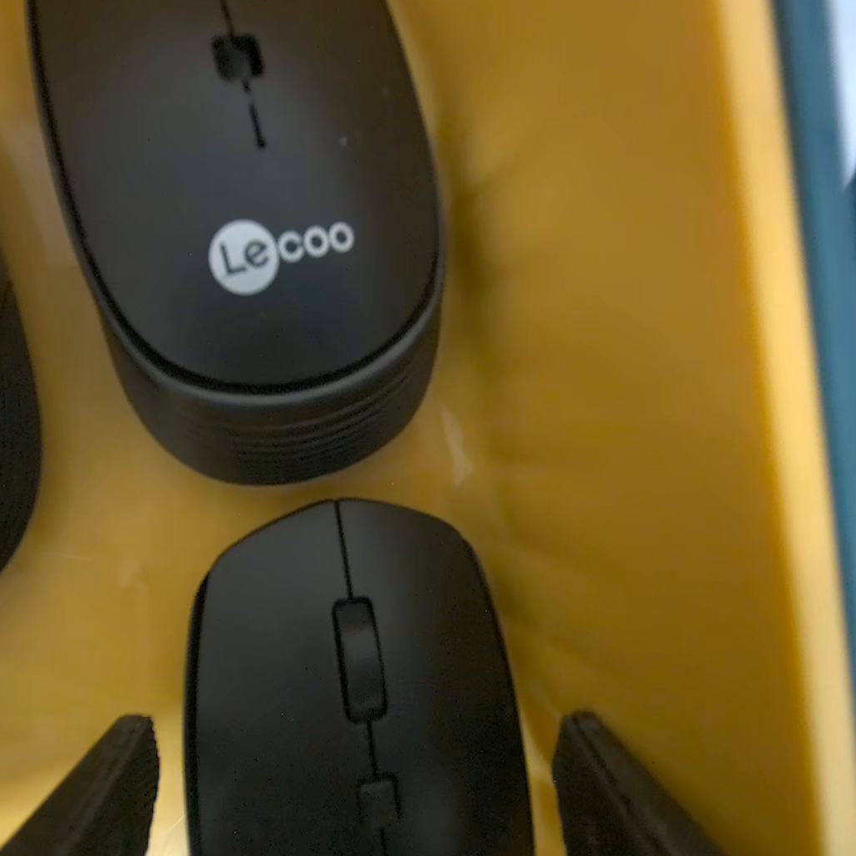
Q: Which way is the black mouse at (356, 666) from the hand, and how far along each of the hand's axes?
A: 0 centimetres right, 2 centimetres up, 0 centimetres back.
